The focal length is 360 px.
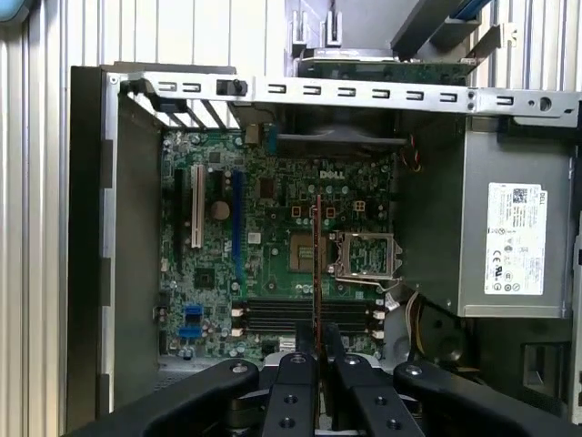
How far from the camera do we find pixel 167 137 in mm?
380

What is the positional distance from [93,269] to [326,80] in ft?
0.63

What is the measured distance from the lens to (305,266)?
38.8 centimetres

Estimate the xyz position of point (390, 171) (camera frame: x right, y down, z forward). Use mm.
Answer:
(107, -56, 390)

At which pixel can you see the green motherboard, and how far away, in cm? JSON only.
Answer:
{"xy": [273, 228], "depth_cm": 38.7}

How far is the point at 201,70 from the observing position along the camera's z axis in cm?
24.5

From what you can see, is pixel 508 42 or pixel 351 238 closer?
pixel 508 42

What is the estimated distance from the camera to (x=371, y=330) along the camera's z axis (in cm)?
38.4

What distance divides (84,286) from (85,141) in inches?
3.64

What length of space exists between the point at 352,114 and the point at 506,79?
0.889ft

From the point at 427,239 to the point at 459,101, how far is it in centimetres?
12.1

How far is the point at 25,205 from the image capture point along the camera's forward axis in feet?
1.27

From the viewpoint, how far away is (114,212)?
235 millimetres

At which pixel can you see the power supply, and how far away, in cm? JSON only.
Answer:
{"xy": [513, 241], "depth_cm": 25.1}

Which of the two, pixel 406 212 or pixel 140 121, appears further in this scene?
pixel 406 212

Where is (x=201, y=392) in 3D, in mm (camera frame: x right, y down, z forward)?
(-24, 45, 96)

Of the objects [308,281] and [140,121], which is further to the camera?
[308,281]

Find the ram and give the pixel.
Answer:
[317,264]

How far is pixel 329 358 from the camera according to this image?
0.12m

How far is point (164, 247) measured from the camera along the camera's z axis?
0.38 meters
